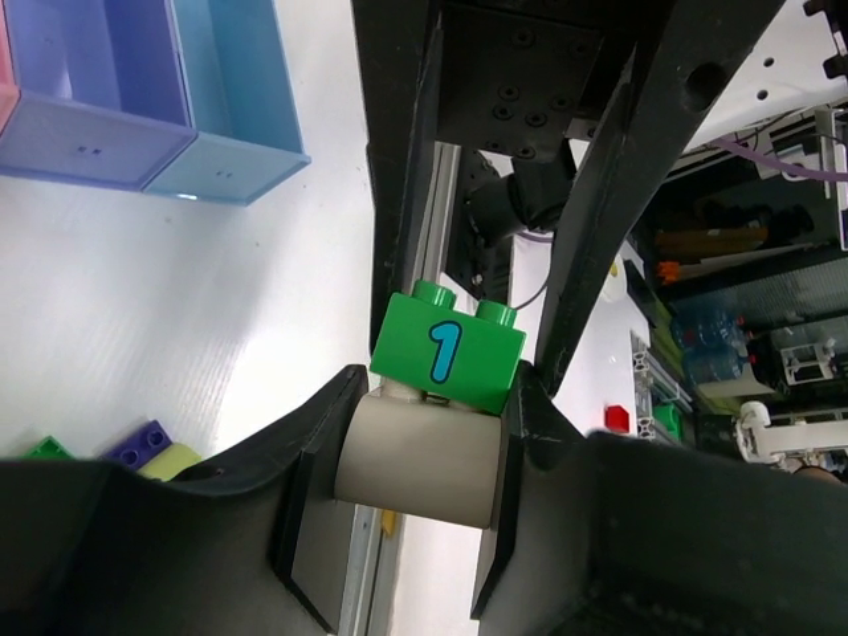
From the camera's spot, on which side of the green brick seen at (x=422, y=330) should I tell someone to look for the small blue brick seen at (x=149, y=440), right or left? left
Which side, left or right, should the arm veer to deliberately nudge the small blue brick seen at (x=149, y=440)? left
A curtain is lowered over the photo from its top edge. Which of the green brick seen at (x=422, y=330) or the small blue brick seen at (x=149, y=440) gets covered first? the green brick
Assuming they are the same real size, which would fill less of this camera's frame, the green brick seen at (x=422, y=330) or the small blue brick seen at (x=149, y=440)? the small blue brick
